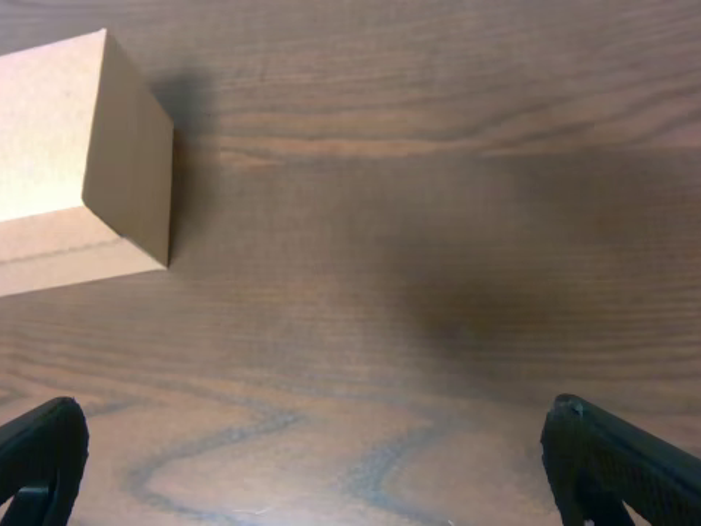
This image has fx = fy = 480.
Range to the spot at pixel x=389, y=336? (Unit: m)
approximately 0.291 meters
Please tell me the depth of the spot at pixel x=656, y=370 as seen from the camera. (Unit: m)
approximately 0.266 meters
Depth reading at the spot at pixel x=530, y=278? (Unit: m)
approximately 0.294 meters
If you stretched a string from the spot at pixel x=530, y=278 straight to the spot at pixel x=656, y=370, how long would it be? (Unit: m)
approximately 0.078 meters
